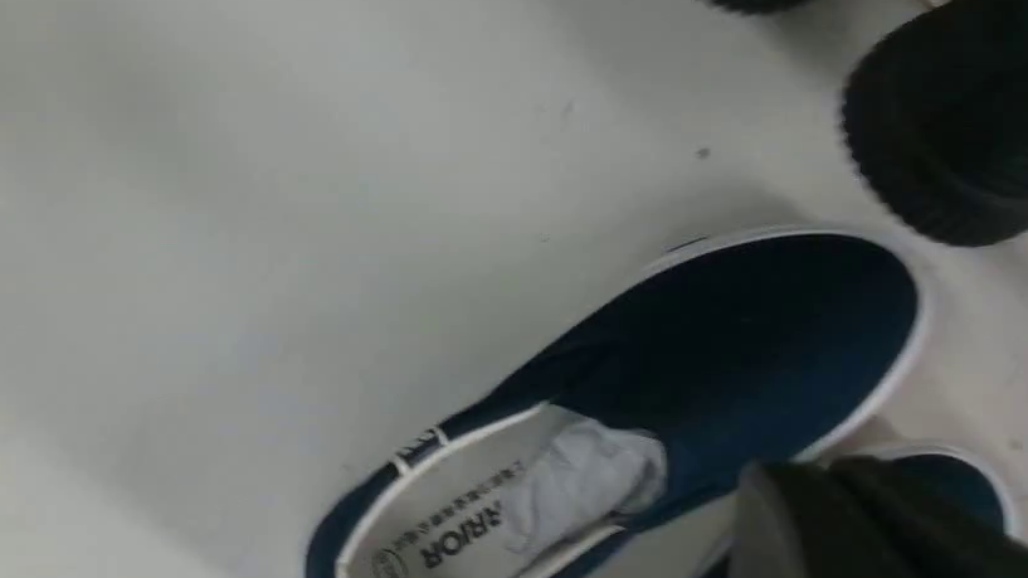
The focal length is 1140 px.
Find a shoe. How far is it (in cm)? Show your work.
Location: (744, 355)
Opposite edges: (553, 344), (653, 526)
Size in pixels = √((653 − 553)² + (526 − 344)²) = 208 px
Actual size ≈ 7.9 cm
Distance = focal length × actual size ÷ size in pixels = 1140 × 7.9 ÷ 208 = 43.3 cm
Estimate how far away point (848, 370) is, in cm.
42.5
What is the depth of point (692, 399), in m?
0.425
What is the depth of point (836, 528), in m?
0.096
